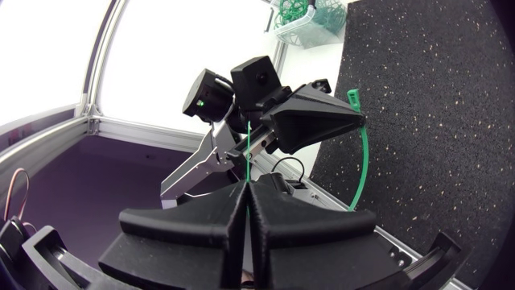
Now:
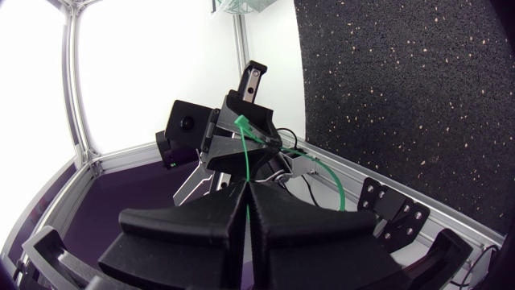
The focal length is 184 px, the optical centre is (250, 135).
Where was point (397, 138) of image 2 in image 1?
[397, 193]
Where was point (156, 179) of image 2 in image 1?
[135, 165]
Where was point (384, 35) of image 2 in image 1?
[411, 105]
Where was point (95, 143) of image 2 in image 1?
[100, 101]
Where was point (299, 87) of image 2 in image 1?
hidden
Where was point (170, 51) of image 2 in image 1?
[211, 50]
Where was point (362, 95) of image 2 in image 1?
[377, 150]
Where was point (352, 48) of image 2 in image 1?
[381, 108]
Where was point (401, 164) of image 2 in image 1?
[395, 217]
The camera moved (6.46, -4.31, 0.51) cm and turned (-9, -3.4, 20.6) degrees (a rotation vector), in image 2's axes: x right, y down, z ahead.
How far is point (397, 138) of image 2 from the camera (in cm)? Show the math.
In image 1: (397, 193)
Lens distortion: too large to triangulate
Depth ≈ 24.7 cm
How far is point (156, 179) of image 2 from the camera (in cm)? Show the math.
In image 1: (135, 165)
Lens distortion: too large to triangulate
Depth ≈ 247.0 cm
